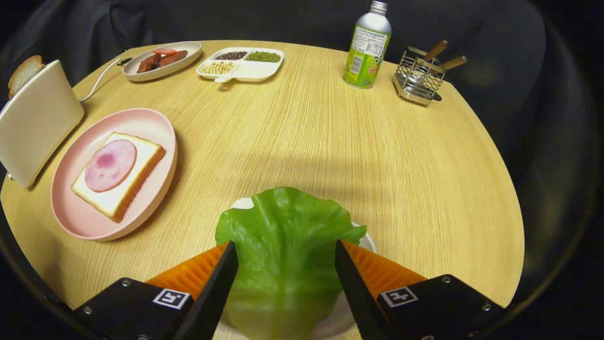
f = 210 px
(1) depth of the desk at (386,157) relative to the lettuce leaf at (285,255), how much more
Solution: 12.4 centimeters.
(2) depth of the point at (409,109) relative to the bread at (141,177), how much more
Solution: 16.2 centimeters.
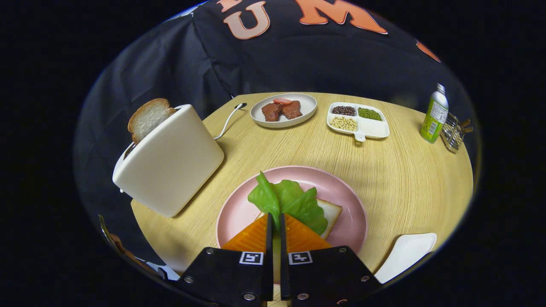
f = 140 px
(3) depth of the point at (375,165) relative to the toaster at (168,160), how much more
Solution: 3.4 centimeters.
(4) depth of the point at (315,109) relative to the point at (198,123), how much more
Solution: 13.8 centimeters.
